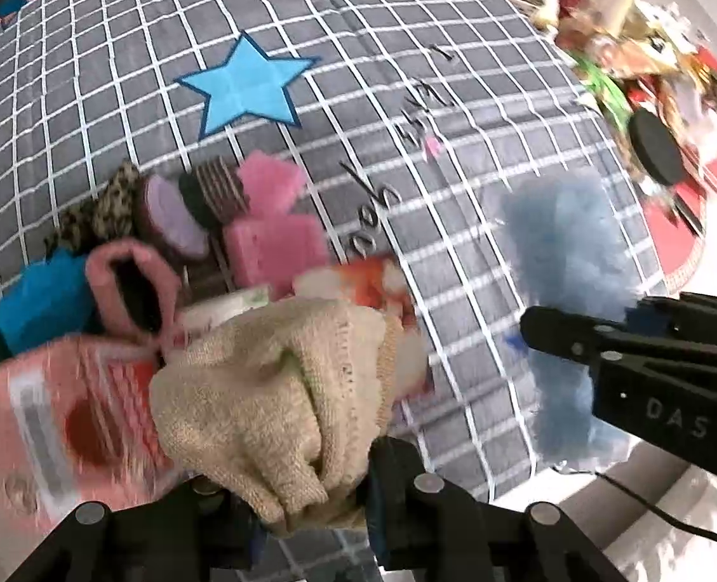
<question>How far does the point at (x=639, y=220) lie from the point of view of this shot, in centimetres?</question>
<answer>approximately 35.4 cm</answer>
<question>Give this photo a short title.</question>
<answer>Robot Gripper Over a Cluttered Checked Surface</answer>
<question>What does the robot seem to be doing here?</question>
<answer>Picking up or moving a cloth</answer>
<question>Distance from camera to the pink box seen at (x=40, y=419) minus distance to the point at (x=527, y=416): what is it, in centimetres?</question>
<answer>approximately -18.0 cm</answer>
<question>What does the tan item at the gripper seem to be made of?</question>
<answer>It looks like soft, fuzzy fabric, much like terry towelling.</answer>
